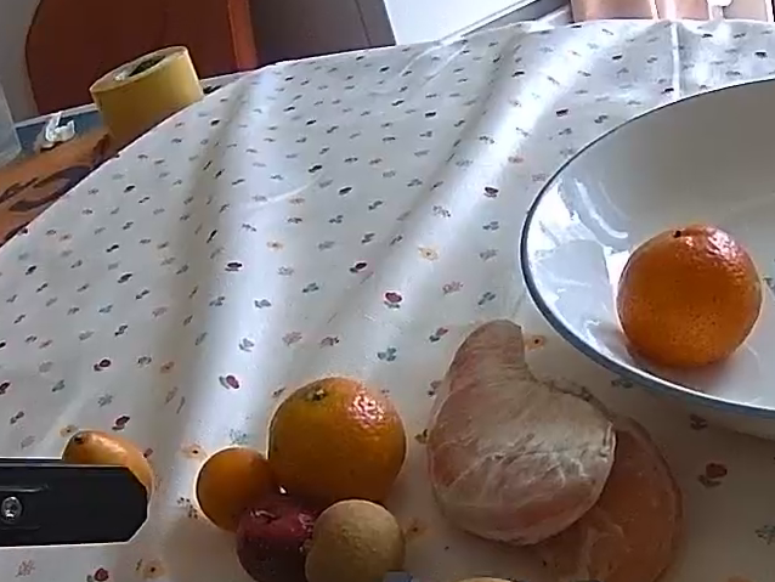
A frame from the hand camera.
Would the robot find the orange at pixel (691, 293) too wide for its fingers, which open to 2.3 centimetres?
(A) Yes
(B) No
(A)
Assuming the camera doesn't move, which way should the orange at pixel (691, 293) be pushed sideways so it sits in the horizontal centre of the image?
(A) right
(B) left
(B)
